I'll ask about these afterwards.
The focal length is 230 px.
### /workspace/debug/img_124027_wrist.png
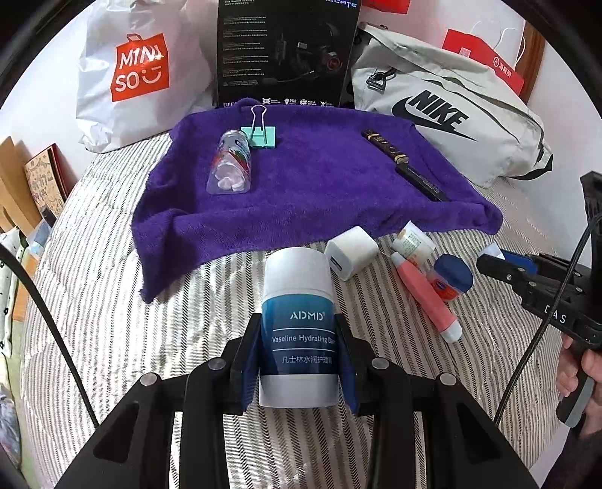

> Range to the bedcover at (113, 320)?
Close to 13.1 cm.
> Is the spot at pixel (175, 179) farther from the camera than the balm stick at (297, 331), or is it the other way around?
That would be the spot at pixel (175, 179).
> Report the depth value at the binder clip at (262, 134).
I'd estimate 24.1 cm.
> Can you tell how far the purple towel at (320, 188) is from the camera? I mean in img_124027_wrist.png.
That's 21.7 cm.
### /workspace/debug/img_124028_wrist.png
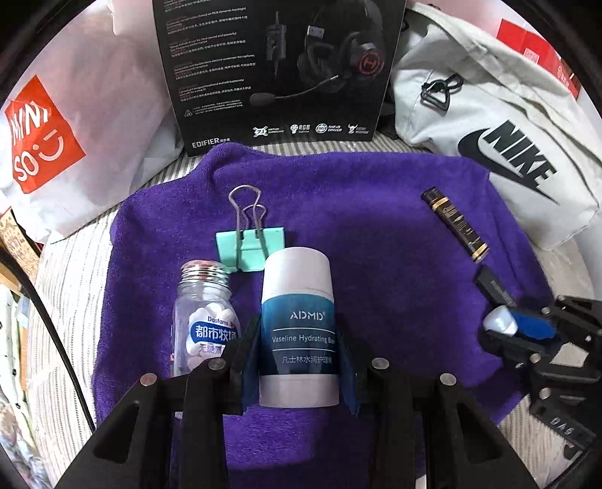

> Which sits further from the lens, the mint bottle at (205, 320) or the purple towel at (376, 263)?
The purple towel, I'd say.
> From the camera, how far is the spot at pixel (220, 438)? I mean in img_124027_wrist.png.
5.0 cm, roughly.
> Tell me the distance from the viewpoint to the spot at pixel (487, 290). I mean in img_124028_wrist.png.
That's 13.5 cm.
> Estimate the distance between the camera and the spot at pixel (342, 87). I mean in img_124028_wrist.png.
Maybe 17.2 cm.
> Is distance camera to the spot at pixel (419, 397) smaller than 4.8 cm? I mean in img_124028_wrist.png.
No.
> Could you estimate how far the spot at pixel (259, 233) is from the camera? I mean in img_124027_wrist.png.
Estimated at 15.9 cm.
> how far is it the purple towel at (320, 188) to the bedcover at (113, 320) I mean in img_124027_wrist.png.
approx 21.7 cm
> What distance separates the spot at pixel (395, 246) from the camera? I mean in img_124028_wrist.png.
Depth: 15.9 cm.
